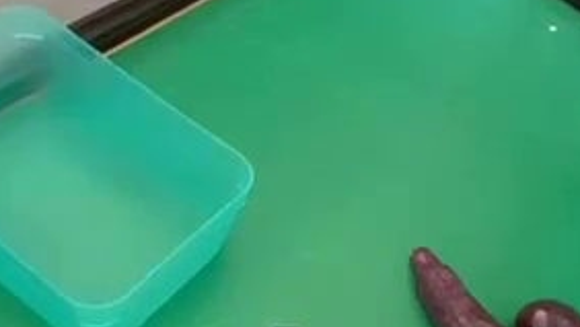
<question>What depth does the camera see point (219, 225) at?</question>
<answer>It's 14.4 inches away.</answer>
<question>How far back from the lens is point (19, 70)?</question>
<answer>Close to 17.0 inches.</answer>
<question>Estimate how far point (356, 73) lies from point (274, 27) in the physical scene.</question>
<answer>Approximately 3.0 inches.</answer>
